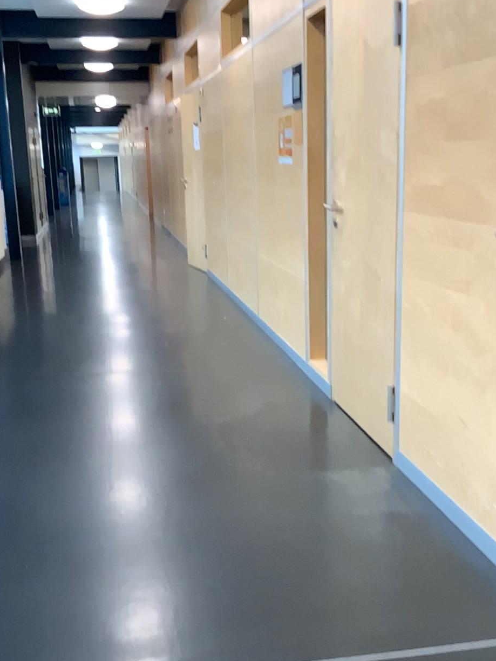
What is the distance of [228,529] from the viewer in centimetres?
308

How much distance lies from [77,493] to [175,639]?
1.20m

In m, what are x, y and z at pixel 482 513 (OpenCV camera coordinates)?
(0.78, 0.61, 2.84)

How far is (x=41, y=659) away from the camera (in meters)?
2.28

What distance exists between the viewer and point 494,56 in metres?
2.58

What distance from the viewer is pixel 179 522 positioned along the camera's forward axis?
3.16m

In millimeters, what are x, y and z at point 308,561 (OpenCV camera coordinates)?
(201, 765, 2813)

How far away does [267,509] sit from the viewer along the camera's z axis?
10.7ft

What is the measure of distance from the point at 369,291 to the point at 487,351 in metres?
1.23

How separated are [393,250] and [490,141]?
988 mm

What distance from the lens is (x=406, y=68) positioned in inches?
133

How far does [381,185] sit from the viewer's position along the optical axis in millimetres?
3663

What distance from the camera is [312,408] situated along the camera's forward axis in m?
4.62

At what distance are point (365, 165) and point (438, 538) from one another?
1.77 metres

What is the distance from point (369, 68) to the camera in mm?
3848

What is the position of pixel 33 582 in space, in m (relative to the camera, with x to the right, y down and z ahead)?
(-0.68, 0.80, 2.70)
